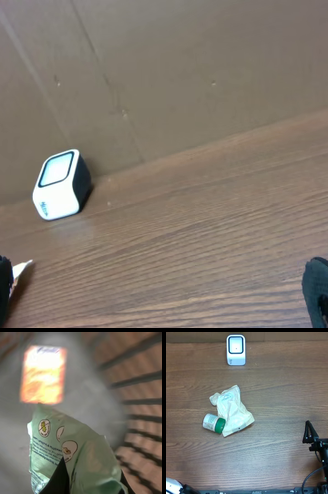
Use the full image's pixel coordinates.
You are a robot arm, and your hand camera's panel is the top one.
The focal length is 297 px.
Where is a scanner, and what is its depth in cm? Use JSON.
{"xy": [61, 185], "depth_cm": 55.5}
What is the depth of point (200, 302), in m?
0.30
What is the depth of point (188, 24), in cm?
52.5
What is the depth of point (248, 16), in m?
0.51
